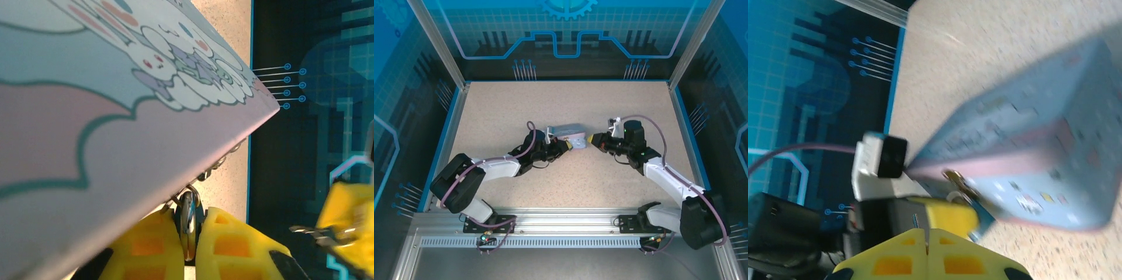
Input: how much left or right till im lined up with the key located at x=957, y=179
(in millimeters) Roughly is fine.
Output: 25 mm right
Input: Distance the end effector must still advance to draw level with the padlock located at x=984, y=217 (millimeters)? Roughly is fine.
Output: 78 mm
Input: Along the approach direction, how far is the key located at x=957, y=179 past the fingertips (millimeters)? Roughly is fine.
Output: 100 mm
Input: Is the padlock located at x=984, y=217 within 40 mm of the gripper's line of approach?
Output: no
